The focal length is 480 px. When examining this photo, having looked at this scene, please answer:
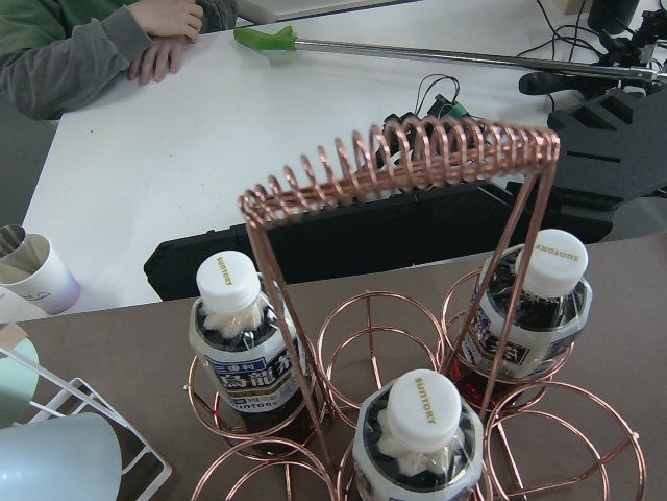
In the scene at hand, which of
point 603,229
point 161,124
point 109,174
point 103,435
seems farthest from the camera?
point 161,124

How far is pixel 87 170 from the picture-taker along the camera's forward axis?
782mm

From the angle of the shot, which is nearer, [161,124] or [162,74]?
[161,124]

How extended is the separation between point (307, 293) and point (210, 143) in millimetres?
411

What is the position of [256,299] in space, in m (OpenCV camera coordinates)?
(-0.042, 0.025, 0.262)

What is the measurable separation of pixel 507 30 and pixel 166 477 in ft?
2.926

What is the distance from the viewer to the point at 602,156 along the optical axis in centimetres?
52.3

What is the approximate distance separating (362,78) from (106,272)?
52.2cm

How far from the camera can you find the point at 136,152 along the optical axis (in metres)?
0.794

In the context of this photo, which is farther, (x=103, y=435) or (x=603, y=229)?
(x=603, y=229)

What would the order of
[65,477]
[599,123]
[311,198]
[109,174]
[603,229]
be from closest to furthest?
[311,198]
[65,477]
[603,229]
[599,123]
[109,174]

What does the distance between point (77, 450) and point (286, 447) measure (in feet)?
0.484

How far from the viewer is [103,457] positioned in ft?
0.991

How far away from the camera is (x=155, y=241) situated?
26.82 inches

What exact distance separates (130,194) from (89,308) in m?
0.196

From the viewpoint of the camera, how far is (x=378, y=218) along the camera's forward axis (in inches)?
19.47

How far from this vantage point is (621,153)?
522 millimetres

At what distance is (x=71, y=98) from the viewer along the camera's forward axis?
0.872 meters

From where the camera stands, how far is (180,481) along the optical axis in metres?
0.398

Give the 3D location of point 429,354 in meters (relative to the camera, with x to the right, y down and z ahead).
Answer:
(0.077, 0.081, 0.388)

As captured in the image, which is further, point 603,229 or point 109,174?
point 109,174

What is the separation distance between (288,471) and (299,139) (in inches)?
20.67

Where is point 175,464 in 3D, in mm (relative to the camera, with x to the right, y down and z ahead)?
(-133, 177, 406)
